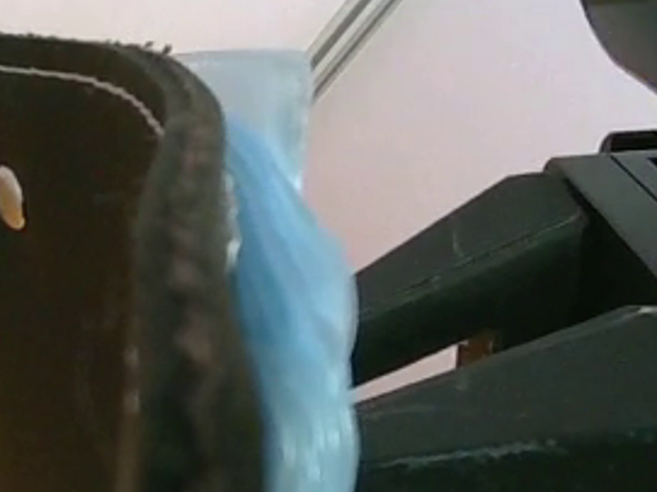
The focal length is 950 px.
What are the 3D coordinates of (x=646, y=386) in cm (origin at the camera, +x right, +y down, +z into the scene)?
(3.3, 1.5, 10.4)

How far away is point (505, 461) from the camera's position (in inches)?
4.08

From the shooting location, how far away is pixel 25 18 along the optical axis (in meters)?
0.681

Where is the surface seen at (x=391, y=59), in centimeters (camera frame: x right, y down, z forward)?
(5.7, -17.6, 91.0)

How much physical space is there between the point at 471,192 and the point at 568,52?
0.143 meters

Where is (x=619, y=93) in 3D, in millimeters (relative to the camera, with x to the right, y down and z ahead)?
(235, -125, 809)

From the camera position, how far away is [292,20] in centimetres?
88.1

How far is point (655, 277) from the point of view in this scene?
0.122 m

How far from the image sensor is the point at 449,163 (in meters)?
0.877

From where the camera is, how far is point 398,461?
4.22 inches

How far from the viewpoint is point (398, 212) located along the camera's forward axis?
2.948 feet

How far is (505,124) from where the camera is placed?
85.4 centimetres

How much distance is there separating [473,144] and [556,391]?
0.773 meters

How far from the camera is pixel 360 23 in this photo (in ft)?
2.983

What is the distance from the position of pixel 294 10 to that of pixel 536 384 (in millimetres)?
796
